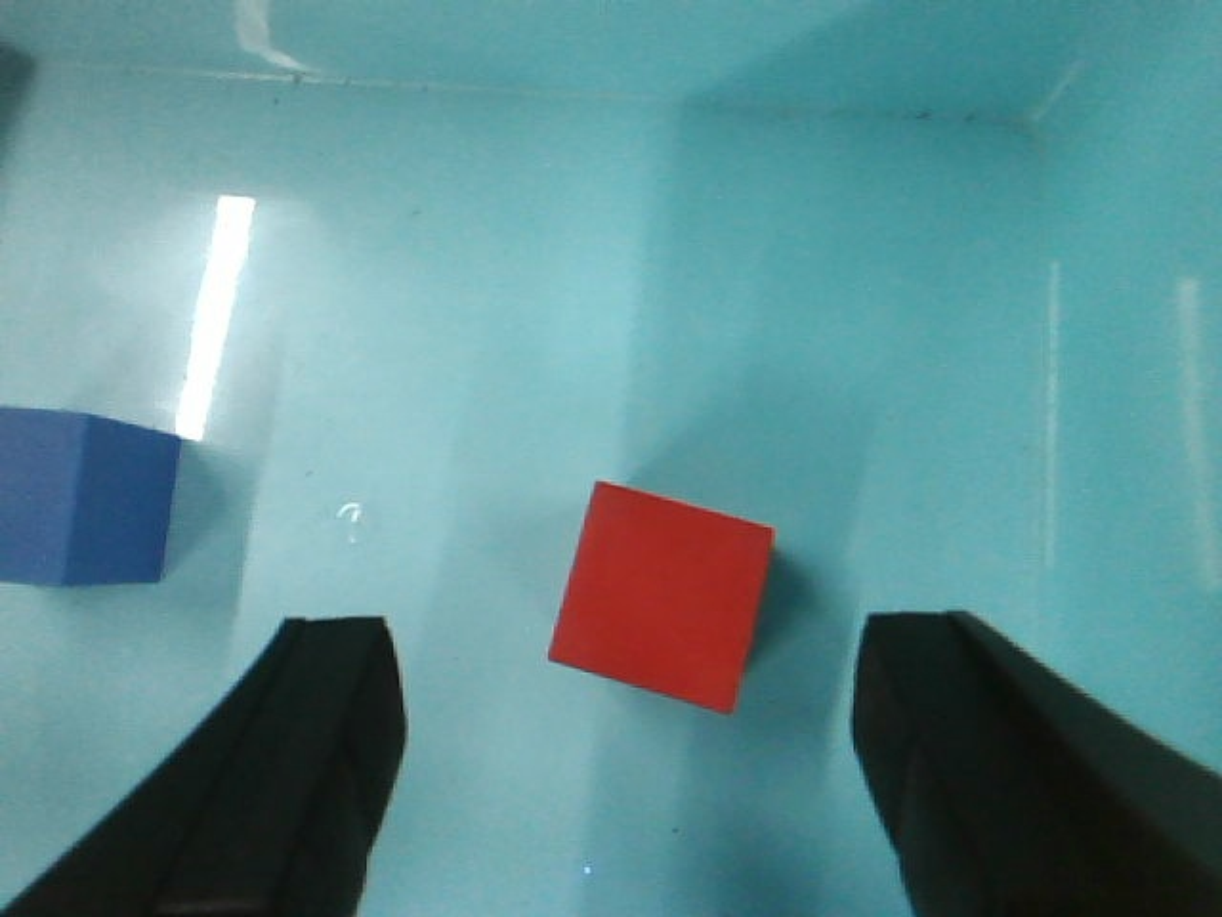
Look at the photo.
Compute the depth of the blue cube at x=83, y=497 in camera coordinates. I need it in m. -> 0.192 meters
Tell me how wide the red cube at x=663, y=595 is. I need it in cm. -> 3.5 centimeters
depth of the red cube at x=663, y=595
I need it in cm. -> 17.7 centimeters
